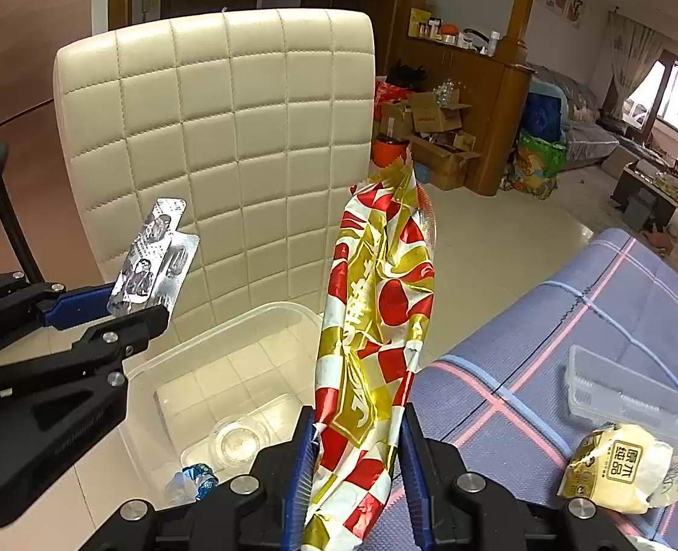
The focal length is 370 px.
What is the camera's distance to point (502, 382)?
0.711ft

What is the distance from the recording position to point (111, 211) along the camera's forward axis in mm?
338

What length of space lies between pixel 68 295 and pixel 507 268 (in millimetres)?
1741

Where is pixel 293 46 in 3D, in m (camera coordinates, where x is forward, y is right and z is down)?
(0.375, -0.056, -0.273)

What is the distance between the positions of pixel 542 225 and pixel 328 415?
7.547ft

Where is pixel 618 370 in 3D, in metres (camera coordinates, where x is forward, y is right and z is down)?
(0.208, 0.206, 0.063)

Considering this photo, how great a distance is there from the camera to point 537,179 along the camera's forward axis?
87.92 inches

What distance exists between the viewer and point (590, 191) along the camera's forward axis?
2665 millimetres

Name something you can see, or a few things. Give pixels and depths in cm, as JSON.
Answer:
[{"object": "desk", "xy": [627, 334], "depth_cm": 26.2}, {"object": "red-and-gold wrapper", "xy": [375, 334], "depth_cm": 13.4}]

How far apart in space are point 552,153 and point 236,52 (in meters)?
2.43

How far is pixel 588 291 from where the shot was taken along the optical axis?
11.89 inches

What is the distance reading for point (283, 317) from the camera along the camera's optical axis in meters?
0.47

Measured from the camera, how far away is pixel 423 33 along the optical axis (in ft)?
6.77

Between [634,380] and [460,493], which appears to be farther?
[634,380]

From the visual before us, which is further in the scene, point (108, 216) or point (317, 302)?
point (317, 302)

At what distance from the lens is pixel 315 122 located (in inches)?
17.30

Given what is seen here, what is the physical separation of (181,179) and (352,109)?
0.23 m

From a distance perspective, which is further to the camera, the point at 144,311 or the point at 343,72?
the point at 343,72
